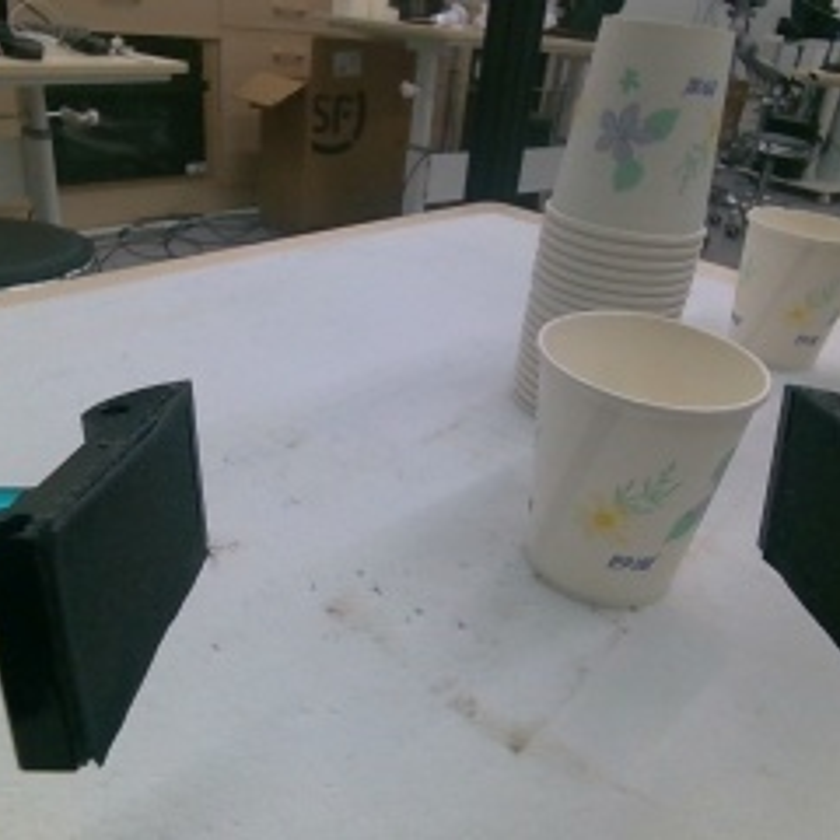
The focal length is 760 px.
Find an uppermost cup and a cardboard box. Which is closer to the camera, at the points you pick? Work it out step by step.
Uppermost cup: pixel (635, 173), depth: about 30.8 cm
Cardboard box: pixel (337, 113), depth: about 258.7 cm
Comparison: 30.8 < 258.7
Answer: uppermost cup
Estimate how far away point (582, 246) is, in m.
0.325
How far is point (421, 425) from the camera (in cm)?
34.9
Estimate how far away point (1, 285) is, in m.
1.041
